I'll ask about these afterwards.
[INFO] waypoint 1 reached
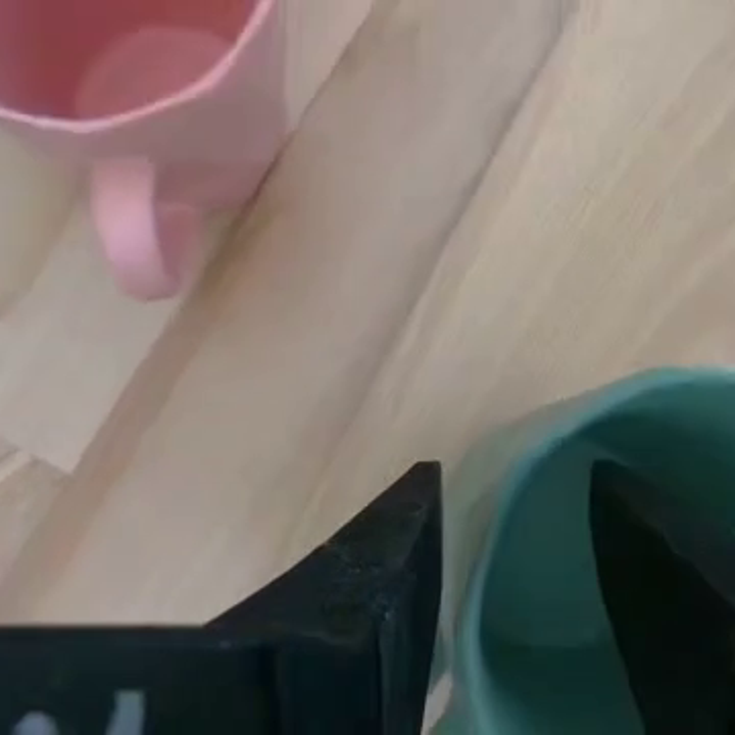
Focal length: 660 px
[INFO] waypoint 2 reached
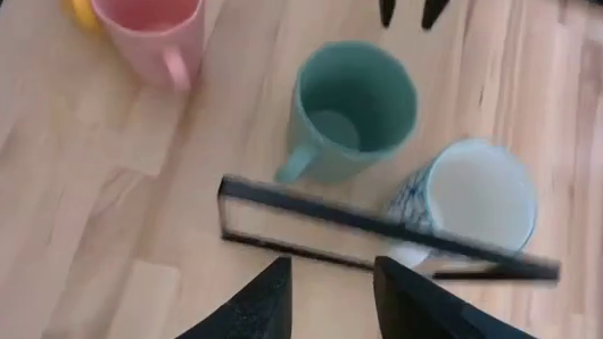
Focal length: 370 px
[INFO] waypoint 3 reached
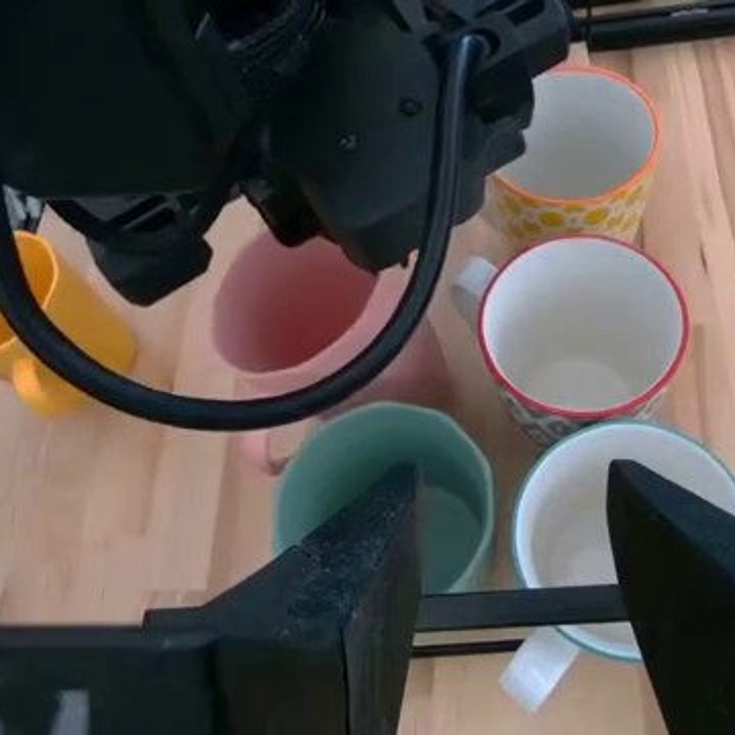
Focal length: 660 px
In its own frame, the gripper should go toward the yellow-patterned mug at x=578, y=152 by 5.2 centimetres to the right and 4.2 centimetres up.
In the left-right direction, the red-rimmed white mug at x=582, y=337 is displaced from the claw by 5.4 centimetres to the right.
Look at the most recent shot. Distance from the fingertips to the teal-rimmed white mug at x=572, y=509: 14.5 centimetres.
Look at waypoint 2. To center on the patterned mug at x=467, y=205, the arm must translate right.
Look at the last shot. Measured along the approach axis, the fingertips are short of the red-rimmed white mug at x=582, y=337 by 23.6 centimetres.
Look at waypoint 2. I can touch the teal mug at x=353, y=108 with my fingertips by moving 4.0 centimetres to the right, 1.9 centimetres up and 27.8 centimetres forward.
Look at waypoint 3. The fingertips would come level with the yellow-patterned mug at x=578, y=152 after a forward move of 27.0 centimetres.
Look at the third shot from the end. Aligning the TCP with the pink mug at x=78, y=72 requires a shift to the left.
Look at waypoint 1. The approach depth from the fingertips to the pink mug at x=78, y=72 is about 14.2 centimetres.
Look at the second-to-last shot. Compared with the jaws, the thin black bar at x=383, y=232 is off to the right.
